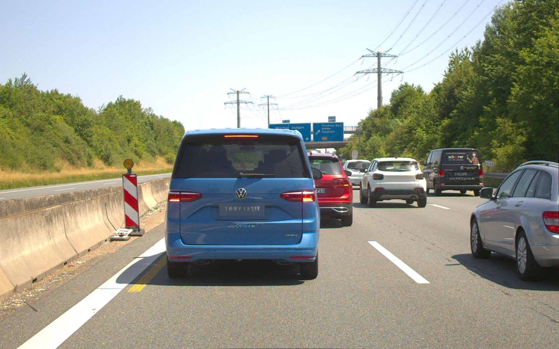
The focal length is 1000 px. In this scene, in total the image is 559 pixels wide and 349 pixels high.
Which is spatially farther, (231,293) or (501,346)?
(231,293)

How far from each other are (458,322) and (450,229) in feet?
39.2

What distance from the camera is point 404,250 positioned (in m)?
16.2

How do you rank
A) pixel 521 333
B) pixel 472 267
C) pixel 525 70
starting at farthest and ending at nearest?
pixel 525 70 > pixel 472 267 > pixel 521 333

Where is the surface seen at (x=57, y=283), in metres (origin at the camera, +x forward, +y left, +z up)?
(12.00, 2.65, -1.35)

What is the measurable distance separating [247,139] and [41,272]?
2949mm

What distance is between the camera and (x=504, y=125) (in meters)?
76.4

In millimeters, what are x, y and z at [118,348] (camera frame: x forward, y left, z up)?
(7863, 1251, -1393)

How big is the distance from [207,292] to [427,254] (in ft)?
17.9

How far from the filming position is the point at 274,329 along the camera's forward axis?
8725mm

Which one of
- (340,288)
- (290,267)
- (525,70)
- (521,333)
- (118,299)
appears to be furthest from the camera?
(525,70)

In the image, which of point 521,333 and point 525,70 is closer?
point 521,333

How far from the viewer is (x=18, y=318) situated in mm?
9314

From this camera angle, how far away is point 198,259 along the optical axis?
37.8 ft

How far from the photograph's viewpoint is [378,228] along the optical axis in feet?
69.7

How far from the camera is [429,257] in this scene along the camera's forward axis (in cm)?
1514

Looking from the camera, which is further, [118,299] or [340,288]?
[340,288]

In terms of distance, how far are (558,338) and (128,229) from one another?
1210cm

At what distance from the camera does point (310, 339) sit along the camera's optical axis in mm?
8275

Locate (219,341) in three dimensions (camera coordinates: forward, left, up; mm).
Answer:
(8306, 485, -1409)

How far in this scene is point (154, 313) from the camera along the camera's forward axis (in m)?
9.63

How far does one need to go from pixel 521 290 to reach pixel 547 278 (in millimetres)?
531

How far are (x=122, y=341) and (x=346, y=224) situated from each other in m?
14.2
